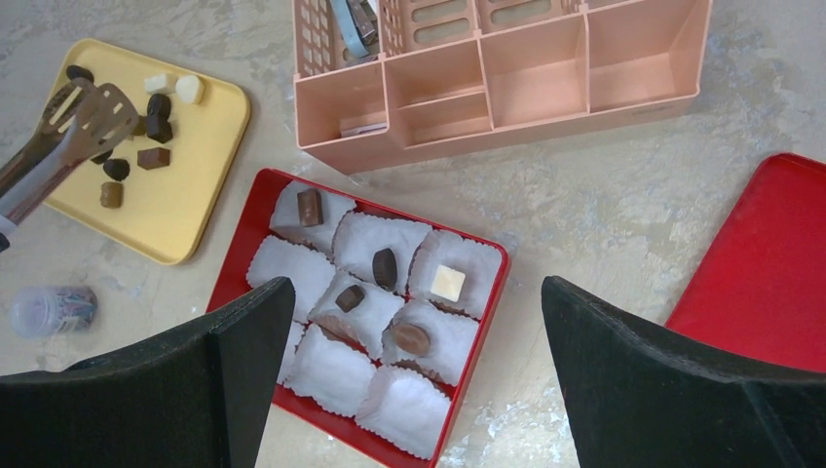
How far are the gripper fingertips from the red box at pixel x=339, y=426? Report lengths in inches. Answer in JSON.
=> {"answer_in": 11.2}
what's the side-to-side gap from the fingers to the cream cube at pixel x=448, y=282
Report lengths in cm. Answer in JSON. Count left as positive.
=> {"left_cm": -2.6}
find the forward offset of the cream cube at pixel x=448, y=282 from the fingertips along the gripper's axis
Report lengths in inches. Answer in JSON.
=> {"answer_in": 5.0}
